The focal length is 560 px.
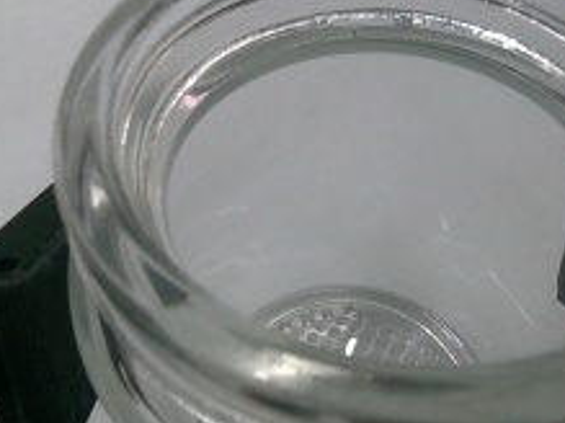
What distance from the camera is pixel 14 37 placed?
0.781 ft

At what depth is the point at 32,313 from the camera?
0.073 meters

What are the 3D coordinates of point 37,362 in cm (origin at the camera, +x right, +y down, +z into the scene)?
(-3.2, 2.0, 7.5)

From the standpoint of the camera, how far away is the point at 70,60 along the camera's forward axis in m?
0.225

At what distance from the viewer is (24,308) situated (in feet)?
0.238

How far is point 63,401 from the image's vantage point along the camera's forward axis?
0.079m

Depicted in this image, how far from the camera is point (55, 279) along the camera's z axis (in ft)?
0.254

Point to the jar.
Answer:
(416, 236)

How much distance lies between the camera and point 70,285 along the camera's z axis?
0.262 feet

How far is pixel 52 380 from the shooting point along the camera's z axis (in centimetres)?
7.7
